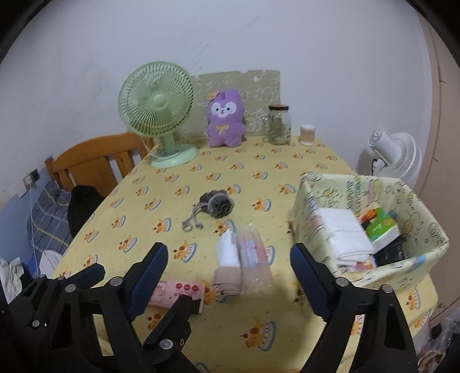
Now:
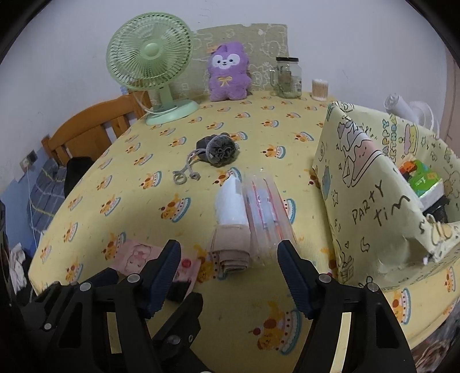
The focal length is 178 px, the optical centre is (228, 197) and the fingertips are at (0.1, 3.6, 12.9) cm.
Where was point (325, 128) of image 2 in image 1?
[298, 194]
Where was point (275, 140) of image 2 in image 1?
[263, 193]
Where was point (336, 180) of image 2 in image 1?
[301, 235]
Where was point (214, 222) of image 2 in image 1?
[215, 263]
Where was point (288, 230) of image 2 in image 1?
[267, 270]
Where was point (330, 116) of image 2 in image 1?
[300, 188]
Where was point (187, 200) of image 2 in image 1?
[194, 245]
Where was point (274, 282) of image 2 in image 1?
[257, 304]
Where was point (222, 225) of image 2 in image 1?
[221, 266]
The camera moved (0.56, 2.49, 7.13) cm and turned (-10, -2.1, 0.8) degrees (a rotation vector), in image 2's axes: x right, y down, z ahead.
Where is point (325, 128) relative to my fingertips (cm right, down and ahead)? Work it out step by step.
Match in image 1: (298, 194)
Lens distortion: too large to triangulate
Estimated depth ≈ 14.8 cm
Right of the camera ≈ 9.6 cm
Down from the camera ≈ -6.9 cm
From the fingertips = (right, down, depth) - fingertips = (9.6, -6.9, 14.8) - (0.1, 3.6, 12.9) = (9.5, -10.5, 1.9) cm
Would the fingertips close on that exact spot? no
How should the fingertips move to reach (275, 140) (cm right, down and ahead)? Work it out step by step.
Match in image 1: (263, 193)
Lens distortion: too large to triangulate
Estimated depth ≈ 27.9 cm
Right of the camera ≈ 7.9 cm
Down from the camera ≈ -9.5 cm
From the fingertips = (right, down, depth) - fingertips = (7.9, -9.5, 27.9) - (0.1, 3.6, 12.9) = (7.8, -13.1, 15.0) cm
Would the fingertips close on that exact spot? no
